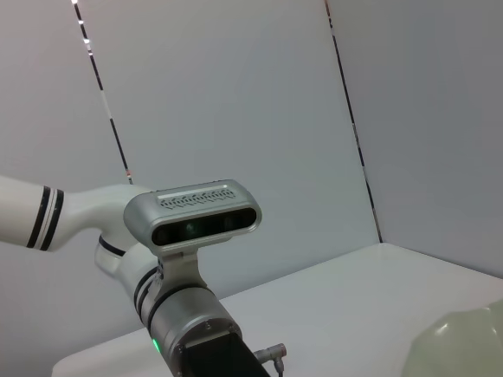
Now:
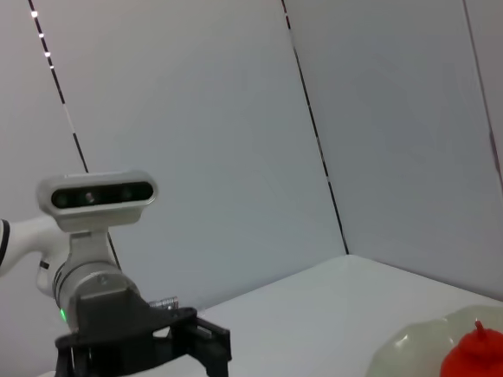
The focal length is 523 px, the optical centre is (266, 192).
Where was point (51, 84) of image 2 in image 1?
[89, 70]
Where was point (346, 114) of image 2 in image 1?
[383, 100]
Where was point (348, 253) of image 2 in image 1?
[382, 241]
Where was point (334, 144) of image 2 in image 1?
[370, 131]
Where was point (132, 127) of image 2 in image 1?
[167, 113]
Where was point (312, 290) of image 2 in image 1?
[346, 278]
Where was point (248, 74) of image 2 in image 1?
[282, 60]
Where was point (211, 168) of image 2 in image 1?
[245, 155]
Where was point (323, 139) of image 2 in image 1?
[358, 127]
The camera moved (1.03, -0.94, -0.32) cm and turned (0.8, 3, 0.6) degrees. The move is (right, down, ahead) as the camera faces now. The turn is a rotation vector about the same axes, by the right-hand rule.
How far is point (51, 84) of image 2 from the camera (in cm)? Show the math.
In image 1: (89, 70)
Lens distortion: small
Corrected for the turn = (89, 70) rotated by (-0.8, -3, -0.6) degrees = (57, 77)
Disparity in y = 77 − 84 = -7 px, too small to triangulate
Estimated depth ≈ 83.7 cm
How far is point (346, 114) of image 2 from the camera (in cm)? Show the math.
In image 1: (383, 100)
Lens distortion: small
Corrected for the turn = (383, 100) rotated by (-0.8, -3, -0.6) degrees = (353, 107)
Disparity in x = 353 − 346 = 7 px, too small to triangulate
Estimated depth ≈ 86.2 cm
